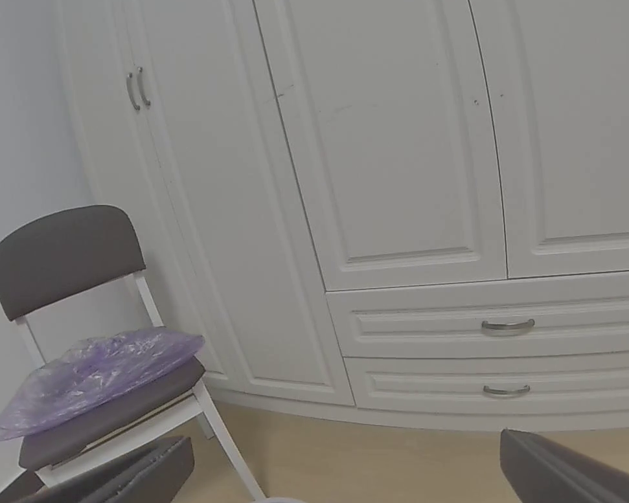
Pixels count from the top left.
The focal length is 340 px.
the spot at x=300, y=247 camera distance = 30.0 in
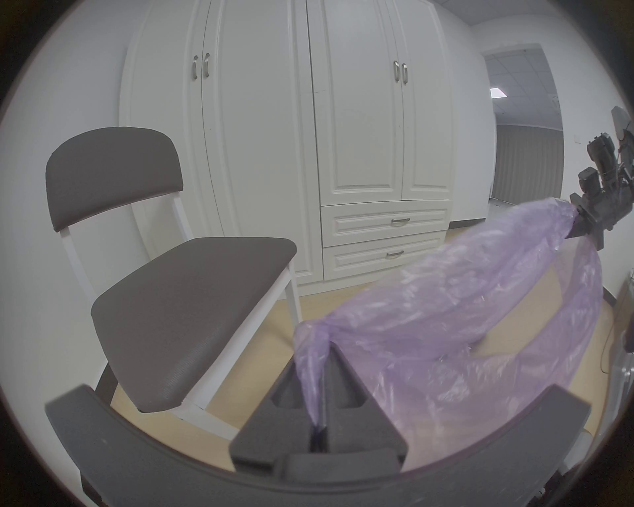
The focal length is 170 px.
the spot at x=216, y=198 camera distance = 22.3 in
